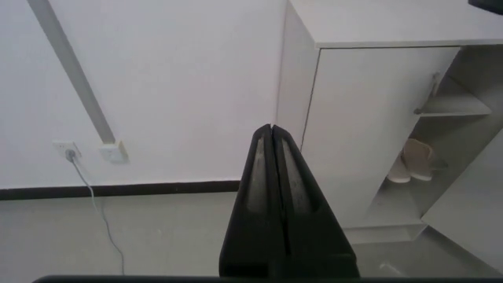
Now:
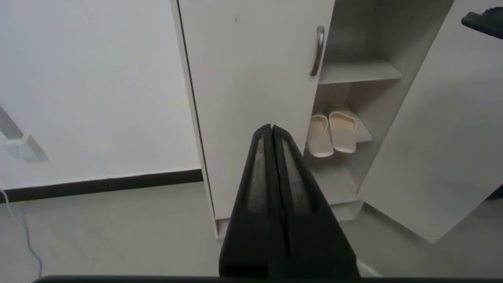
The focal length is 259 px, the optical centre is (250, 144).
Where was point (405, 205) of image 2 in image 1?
[476, 234]
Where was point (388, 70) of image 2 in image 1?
[476, 105]
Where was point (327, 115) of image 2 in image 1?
hidden
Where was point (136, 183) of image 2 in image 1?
[201, 188]
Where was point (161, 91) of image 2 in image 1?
[244, 109]
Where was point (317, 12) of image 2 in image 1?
[439, 63]
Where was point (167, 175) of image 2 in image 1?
[230, 183]
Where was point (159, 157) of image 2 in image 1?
[228, 166]
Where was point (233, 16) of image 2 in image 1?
[365, 66]
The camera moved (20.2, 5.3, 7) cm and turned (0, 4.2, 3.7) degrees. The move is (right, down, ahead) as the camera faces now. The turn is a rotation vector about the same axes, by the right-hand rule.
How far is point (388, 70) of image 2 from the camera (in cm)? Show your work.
Match in image 1: (476, 105)
Lens distortion: small
With the camera's turn undone = (476, 105) rotated by (0, -4.2, -3.7) degrees = (442, 94)
Parallax in x = 442 - 388 = 54 px
Pixels from centre = 442 - 250 = 192 px
Depth = (focal length * move right - pixels from centre * move ahead) / parallax = (259 * 20.2 - 192 * 7) / 54 = (5231.8 - 1344) / 54 = 3887.8 / 54 = 72.0 cm
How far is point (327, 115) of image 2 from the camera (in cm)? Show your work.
Match in image 1: hidden, so can't triangulate
Depth by eye: about 90.7 cm
